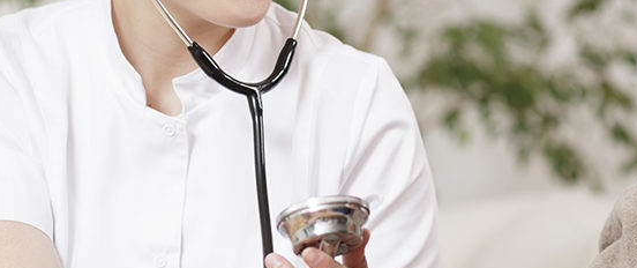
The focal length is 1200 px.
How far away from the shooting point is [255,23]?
1364 millimetres

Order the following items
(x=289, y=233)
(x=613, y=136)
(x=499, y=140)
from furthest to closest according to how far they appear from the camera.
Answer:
1. (x=499, y=140)
2. (x=613, y=136)
3. (x=289, y=233)

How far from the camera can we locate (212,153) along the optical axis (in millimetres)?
1457

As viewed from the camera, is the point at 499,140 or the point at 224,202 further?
the point at 499,140

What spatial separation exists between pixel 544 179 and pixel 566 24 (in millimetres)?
643

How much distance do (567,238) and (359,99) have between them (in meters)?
0.90

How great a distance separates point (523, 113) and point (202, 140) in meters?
1.69

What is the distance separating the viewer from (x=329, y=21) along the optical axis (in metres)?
2.85

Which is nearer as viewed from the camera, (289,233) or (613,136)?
(289,233)

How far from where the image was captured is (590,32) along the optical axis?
3179mm

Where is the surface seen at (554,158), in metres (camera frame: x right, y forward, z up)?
(0.61, 3.05, -0.06)

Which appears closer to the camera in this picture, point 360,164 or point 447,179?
point 360,164

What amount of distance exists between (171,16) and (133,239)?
27 cm

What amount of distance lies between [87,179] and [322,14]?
1570 millimetres

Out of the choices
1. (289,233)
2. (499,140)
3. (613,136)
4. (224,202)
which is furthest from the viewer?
(499,140)

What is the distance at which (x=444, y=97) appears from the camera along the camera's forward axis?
3425 millimetres

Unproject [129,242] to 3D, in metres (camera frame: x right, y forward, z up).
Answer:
(-0.22, 1.43, -0.13)

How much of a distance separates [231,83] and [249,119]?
16 centimetres

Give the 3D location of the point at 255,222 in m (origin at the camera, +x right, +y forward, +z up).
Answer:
(-0.08, 1.45, -0.11)

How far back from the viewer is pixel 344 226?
42.9 inches

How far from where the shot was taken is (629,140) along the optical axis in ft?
9.68

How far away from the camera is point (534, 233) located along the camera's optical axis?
2296 mm

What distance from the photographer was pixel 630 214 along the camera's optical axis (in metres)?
1.34
